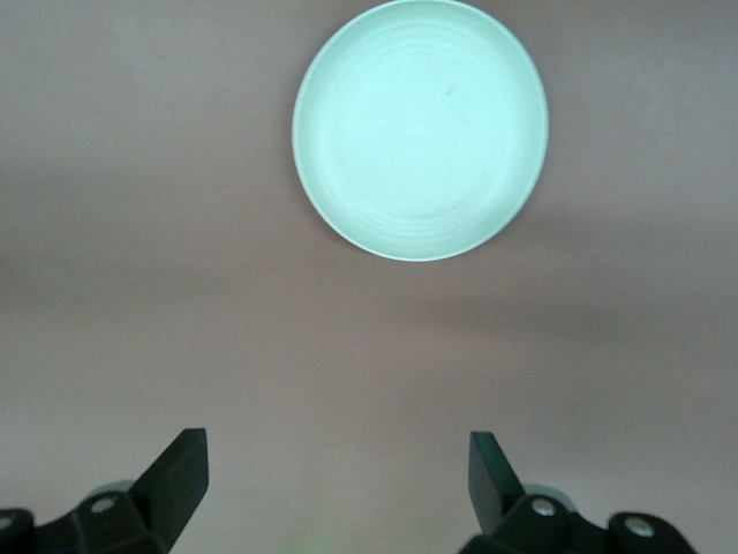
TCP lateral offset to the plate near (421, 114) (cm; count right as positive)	5.9
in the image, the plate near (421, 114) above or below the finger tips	above
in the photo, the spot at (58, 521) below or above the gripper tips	below
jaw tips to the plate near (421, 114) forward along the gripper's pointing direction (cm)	27.0
